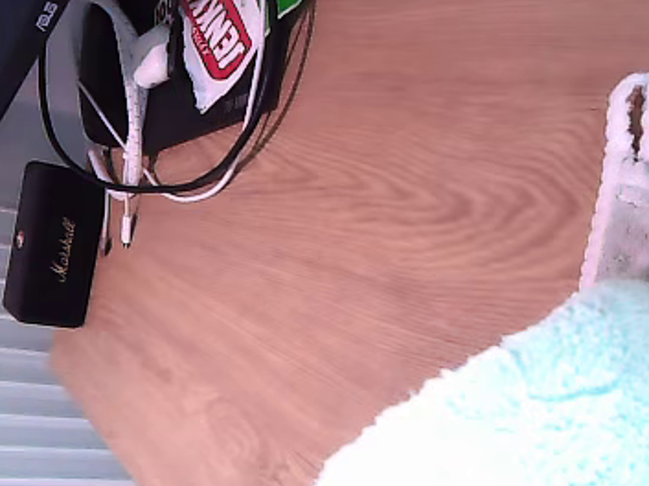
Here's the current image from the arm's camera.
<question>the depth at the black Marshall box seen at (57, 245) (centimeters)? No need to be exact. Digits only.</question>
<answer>82</answer>
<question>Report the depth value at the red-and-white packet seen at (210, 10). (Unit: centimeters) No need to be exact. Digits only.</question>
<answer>61</answer>
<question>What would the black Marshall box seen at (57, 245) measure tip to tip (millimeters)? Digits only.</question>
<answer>157</answer>
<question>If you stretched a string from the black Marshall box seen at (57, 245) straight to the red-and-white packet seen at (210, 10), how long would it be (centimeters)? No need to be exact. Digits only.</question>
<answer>32</answer>
